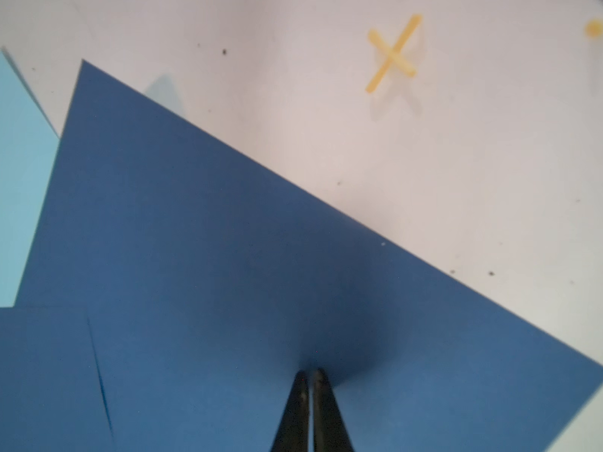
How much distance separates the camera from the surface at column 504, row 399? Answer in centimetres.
8cm

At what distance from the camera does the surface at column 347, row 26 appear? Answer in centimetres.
8cm

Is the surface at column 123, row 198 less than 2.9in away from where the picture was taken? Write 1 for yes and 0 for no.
0

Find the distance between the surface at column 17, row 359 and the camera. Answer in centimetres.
13cm

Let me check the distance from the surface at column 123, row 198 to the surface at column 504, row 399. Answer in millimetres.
160mm

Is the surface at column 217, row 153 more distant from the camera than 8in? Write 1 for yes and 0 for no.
0

